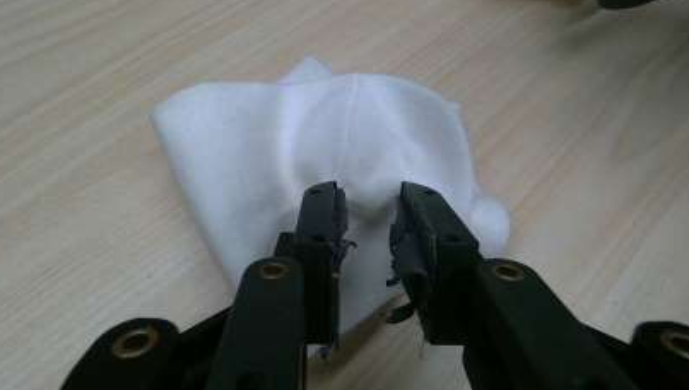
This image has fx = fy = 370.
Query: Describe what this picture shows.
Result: A black two-fingered gripper with worn, ragged pads is positioned over a crumpled piece of white fabric on a light wood-grain surface.
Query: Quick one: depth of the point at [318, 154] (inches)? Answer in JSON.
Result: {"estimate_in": 4.0}
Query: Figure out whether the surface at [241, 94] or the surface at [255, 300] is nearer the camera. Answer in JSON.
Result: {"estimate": "surface at [255, 300]"}
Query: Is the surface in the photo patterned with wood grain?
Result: Yes, the surface has a wood-grain pattern.
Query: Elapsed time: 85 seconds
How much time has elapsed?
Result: The elapsed time is 85 seconds.
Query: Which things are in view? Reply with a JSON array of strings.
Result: ["crumpled cloth item", "robot gripper", "tabletop"]
